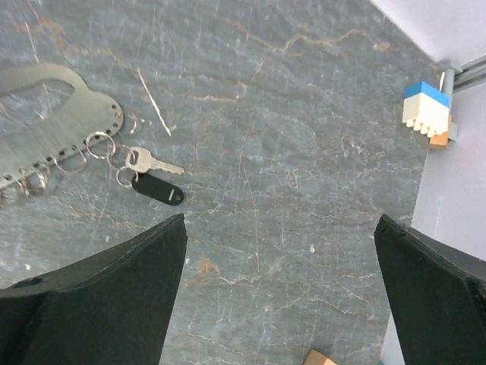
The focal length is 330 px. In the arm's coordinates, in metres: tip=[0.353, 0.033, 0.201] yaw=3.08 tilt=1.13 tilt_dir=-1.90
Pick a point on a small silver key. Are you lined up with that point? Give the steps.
Small silver key: at (143, 163)
Spot straight below the gripper: (182, 229)
Offset right in the picture ≈ -0.040 m
Offset up in the picture ≈ 0.060 m
Picture right, in the arm's axes = (cos(yaw), sin(yaw)) = (cos(3.08), sin(3.08)) = (-0.998, 0.062)
Picture up, in the arm's axes = (-sin(yaw), cos(yaw)) = (-0.062, -0.998)
Move = offset right × picture right + offset up × picture up = -0.040 × (-0.998, 0.062) + 0.060 × (-0.062, -0.998) = (0.036, -0.062) m
New position = tip + move = (0.353, 0.033) + (0.036, -0.062) = (0.389, -0.029) m
Distance to move = √(0.036² + (-0.062)²) = 0.072 m
Lined up (within 0.02 m)? 0.072 ≥ 0.02, so no
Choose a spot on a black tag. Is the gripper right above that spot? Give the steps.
Black tag: at (154, 188)
Spot straight below the gripper: (182, 229)
Offset right in the picture ≈ -0.029 m
Offset up in the picture ≈ 0.037 m
Picture right, in the arm's axes = (cos(yaw), sin(yaw)) = (cos(3.08), sin(3.08)) = (-0.998, 0.062)
Picture up, in the arm's axes = (-sin(yaw), cos(yaw)) = (-0.062, -0.998)
Move = offset right × picture right + offset up × picture up = -0.029 × (-0.998, 0.062) + 0.037 × (-0.062, -0.998) = (0.027, -0.039) m
New position = tip + move = (0.353, 0.033) + (0.027, -0.039) = (0.380, -0.006) m
Distance to move = √(0.027² + (-0.039)²) = 0.047 m
Lined up (within 0.02 m)? 0.047 ≥ 0.02, so no
